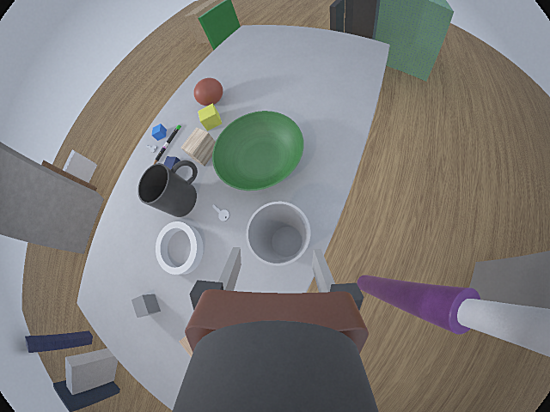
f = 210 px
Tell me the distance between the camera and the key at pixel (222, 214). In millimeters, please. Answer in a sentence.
As far as I can tell, the key at pixel (222, 214) is 376 mm from the camera.
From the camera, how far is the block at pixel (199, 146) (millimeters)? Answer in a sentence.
The distance between the lens and the block at pixel (199, 146) is 375 mm.
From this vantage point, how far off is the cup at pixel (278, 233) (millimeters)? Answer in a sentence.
The cup at pixel (278, 233) is at a depth of 347 mm.
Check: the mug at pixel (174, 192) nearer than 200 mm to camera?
no
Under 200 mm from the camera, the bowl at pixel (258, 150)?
no
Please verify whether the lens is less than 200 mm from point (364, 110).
no
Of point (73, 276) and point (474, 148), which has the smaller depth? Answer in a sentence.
In the comparison between point (73, 276) and point (474, 148), the closer to the camera is point (474, 148).
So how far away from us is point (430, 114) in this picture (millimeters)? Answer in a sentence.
Point (430, 114) is at a depth of 1220 mm.
